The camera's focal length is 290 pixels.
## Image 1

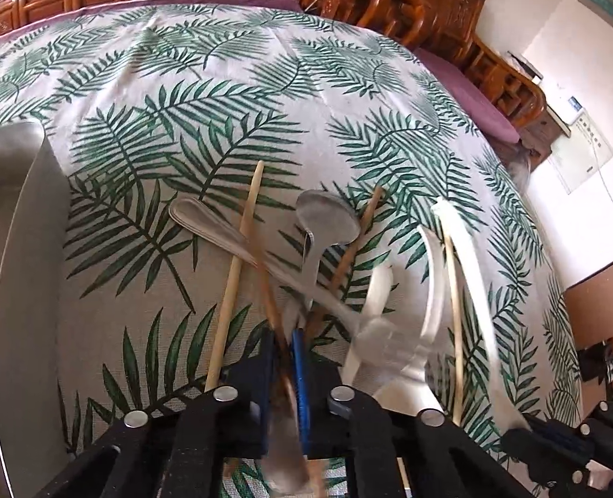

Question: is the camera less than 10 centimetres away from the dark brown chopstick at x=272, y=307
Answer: no

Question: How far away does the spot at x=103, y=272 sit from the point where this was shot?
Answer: 12.2 centimetres

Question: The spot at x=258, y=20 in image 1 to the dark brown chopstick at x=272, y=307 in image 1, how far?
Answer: 42.9 centimetres

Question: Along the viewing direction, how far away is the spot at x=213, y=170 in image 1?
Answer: 17.4 centimetres

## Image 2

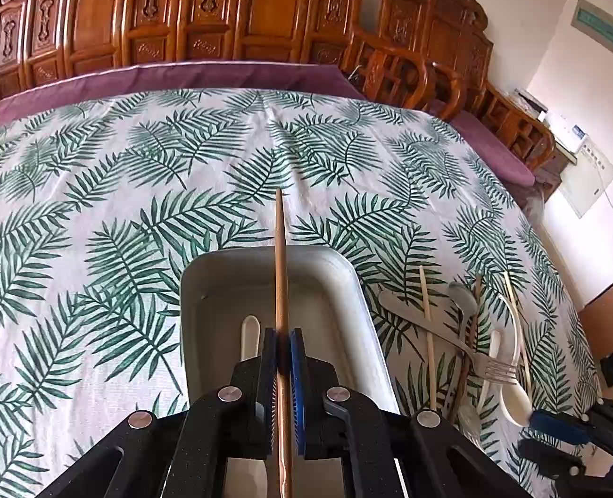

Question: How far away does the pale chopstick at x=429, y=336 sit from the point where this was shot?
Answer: 25.1 centimetres

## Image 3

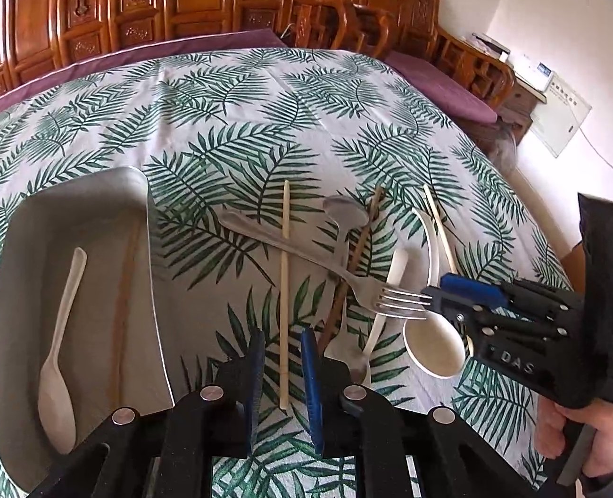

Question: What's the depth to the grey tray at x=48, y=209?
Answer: 15.8 centimetres

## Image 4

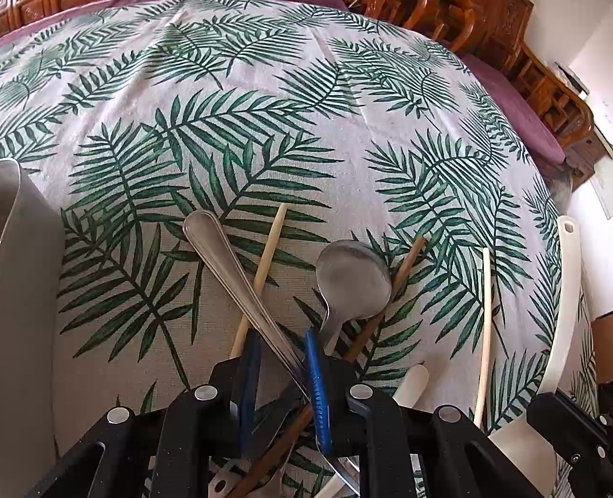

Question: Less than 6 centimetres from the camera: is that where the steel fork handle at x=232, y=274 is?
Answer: no

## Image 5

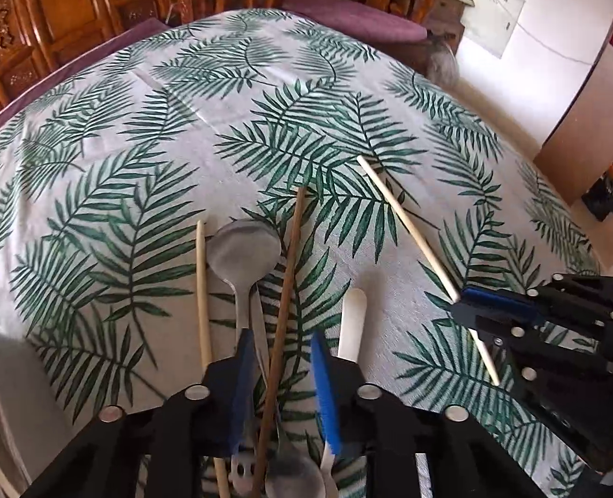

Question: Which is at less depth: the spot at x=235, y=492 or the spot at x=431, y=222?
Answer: the spot at x=235, y=492

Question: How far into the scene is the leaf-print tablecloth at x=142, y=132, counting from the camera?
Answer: 21.9 centimetres

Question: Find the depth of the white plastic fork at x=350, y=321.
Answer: 15.5 centimetres

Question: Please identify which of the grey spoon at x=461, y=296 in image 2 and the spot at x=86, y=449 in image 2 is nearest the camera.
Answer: the spot at x=86, y=449 in image 2

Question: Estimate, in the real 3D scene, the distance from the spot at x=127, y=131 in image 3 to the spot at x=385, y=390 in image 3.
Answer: 37.1 centimetres

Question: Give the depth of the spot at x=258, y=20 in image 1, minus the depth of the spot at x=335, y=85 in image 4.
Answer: 10.2 centimetres

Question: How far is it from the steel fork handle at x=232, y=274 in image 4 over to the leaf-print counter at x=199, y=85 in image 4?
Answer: 16.4 centimetres

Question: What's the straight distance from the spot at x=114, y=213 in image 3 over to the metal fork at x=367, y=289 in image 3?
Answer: 21.2 centimetres

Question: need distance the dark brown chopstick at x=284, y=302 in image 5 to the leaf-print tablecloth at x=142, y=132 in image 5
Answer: 20.3 centimetres

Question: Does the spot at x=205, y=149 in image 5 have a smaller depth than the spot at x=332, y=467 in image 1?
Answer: no

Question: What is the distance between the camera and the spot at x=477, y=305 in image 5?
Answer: 15.0 centimetres

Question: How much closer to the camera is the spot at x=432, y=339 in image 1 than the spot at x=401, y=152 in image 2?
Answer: 29.5 centimetres

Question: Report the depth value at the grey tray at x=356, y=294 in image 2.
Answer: 20.2 centimetres

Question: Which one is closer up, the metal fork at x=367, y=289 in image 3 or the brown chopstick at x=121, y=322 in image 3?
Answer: the brown chopstick

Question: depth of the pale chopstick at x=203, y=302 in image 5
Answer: 15.2 centimetres

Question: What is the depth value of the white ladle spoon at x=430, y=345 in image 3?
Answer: 18.9 centimetres

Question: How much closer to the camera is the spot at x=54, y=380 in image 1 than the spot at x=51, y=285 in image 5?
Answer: 5.9 centimetres

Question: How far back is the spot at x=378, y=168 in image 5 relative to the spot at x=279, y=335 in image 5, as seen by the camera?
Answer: 7.1 centimetres

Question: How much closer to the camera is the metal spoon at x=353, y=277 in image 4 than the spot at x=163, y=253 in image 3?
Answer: 4.8 centimetres

